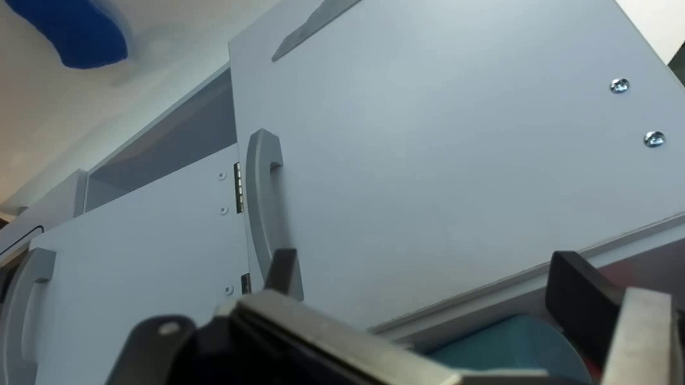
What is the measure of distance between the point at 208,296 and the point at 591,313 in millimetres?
259

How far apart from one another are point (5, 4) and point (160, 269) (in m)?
0.300

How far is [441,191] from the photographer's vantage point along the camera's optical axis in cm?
25.6

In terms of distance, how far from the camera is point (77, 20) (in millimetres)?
449

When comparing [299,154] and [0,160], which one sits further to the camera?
[0,160]

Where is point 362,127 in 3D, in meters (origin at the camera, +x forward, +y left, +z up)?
(0.307, -0.013, 0.042)

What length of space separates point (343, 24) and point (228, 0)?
0.176 metres

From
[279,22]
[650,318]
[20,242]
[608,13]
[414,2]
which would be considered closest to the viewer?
[650,318]

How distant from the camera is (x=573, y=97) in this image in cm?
23.5

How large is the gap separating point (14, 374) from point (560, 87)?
42.2 cm

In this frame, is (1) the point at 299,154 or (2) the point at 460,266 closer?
(2) the point at 460,266

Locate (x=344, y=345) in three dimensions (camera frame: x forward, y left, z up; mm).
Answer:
(90, 0, -30)

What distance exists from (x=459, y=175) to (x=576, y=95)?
68mm

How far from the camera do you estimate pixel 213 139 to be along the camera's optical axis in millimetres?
523

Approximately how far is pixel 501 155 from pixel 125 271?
29.8 cm

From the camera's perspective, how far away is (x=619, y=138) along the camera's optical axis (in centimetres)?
21.5

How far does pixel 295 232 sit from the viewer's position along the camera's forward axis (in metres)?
0.303

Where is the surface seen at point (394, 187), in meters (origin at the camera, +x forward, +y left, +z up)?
(0.274, -0.030, 0.003)

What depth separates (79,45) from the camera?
466mm

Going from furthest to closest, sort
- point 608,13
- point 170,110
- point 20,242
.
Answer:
point 20,242 > point 170,110 > point 608,13

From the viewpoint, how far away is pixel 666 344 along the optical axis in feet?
0.290

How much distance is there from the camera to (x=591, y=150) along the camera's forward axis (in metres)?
0.220

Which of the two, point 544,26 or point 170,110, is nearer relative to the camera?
point 544,26
